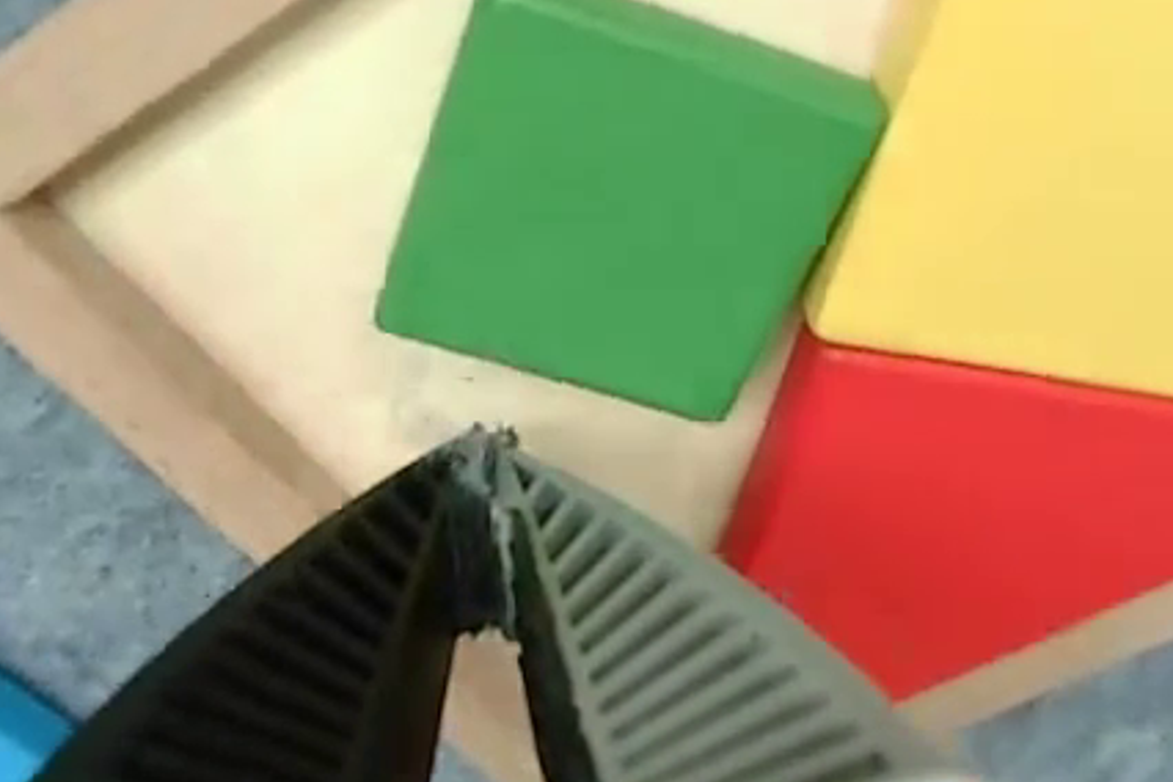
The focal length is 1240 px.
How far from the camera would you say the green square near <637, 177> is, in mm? 106 mm
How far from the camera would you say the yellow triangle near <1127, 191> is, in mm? 108 mm
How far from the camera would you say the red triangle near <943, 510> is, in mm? 127 mm
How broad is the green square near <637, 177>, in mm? 35 mm
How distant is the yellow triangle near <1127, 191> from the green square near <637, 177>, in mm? 43 mm
